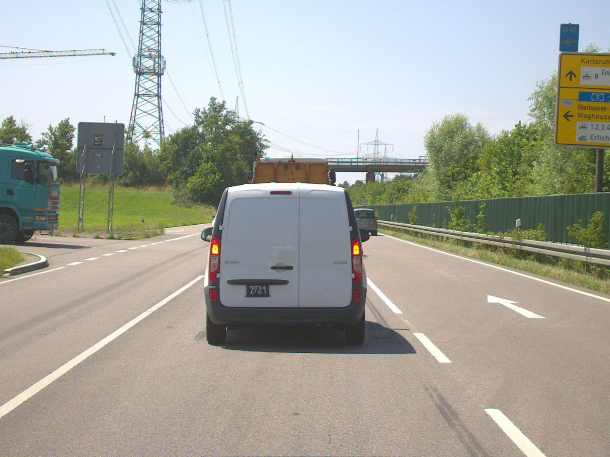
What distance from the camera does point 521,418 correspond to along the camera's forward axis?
9.55m

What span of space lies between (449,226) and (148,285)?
3848cm

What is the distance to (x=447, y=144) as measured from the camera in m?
79.9

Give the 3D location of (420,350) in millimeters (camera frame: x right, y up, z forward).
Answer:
(1233, -1295, 13986)

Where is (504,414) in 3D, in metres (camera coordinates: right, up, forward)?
(1.47, -1.37, 9.65)

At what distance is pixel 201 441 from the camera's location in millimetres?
8413

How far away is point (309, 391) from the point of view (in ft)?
35.5

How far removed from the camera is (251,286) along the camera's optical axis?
13.7 m

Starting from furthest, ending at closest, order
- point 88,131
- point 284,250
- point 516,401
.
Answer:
point 88,131
point 284,250
point 516,401

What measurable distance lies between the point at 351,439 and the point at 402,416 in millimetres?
1006

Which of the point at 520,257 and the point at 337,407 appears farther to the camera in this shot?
the point at 520,257

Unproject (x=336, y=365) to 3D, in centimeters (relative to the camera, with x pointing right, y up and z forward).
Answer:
(30, -131, 1258)

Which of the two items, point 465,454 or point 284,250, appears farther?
point 284,250

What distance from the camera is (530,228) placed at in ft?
124

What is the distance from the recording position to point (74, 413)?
9618 millimetres

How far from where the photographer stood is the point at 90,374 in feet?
38.7

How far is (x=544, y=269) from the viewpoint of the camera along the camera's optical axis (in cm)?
3259

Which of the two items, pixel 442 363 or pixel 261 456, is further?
pixel 442 363

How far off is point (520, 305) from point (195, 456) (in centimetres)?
1352

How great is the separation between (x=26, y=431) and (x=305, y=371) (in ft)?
12.6

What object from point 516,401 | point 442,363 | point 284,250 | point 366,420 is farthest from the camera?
point 284,250

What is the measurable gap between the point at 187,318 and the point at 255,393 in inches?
290

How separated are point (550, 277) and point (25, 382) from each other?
19758 millimetres
